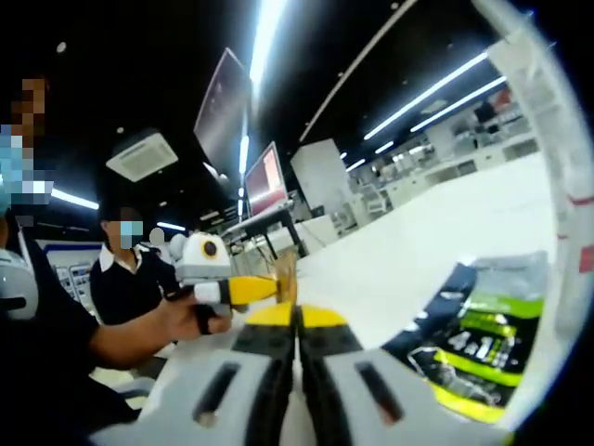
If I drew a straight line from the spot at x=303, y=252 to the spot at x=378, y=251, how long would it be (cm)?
It's about 57.0 cm.
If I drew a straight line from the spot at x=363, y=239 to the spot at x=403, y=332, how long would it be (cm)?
It's about 39.6 cm.
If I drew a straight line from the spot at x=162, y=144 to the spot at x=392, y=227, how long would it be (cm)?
It's about 287.2 cm.
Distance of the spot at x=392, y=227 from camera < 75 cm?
yes
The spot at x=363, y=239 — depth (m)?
I'd estimate 0.510 m.
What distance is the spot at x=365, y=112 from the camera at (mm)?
About 4046 mm from the camera.
